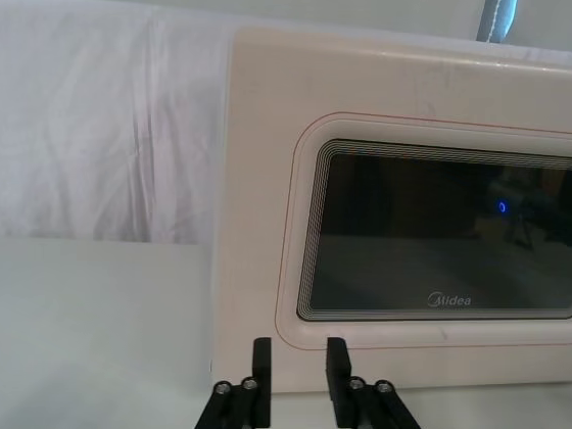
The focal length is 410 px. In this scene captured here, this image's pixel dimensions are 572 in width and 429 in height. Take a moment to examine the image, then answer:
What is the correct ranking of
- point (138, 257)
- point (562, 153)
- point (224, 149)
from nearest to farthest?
1. point (224, 149)
2. point (562, 153)
3. point (138, 257)

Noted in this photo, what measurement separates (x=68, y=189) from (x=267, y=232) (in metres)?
0.45

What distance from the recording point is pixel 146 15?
52.0 cm

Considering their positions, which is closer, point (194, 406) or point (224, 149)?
point (224, 149)

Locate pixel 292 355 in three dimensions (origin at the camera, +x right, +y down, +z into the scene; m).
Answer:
(0.005, 0.098, 0.280)

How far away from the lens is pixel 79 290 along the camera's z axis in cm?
42.4

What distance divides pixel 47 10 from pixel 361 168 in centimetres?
49.0

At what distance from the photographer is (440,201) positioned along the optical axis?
264mm

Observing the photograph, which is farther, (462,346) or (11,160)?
(11,160)

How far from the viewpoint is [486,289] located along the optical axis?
30.0 cm

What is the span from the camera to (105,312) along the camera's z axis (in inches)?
15.44

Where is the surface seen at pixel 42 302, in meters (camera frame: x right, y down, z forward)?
(-0.244, 0.089, 0.396)

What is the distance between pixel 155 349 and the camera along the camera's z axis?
35.0 cm

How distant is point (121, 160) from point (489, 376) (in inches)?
20.07

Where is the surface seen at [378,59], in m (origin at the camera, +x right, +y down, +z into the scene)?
(0.049, -0.082, 0.216)

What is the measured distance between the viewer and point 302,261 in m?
0.26

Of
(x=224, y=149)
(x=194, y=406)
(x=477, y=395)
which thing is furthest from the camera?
(x=477, y=395)

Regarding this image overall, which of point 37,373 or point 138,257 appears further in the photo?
point 138,257

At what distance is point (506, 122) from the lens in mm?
243

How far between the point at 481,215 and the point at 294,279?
0.438ft

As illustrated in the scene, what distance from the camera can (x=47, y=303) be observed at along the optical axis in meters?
0.40

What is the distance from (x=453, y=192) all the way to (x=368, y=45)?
11.0 cm
